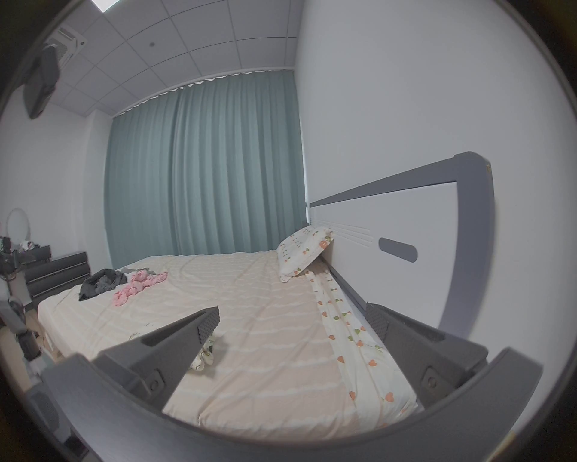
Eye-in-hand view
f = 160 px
* **line length the surface at 290,142 to the surface at 176,224:** 1.79 m
* **the surface at 268,247 distance from the surface at 282,95:** 2.03 m
* **the surface at 243,159 to the surface at 261,222 dist:** 0.78 m
* **the surface at 257,254 depth:** 1.44 m
* **the surface at 290,142 camera distance:** 1.76 m
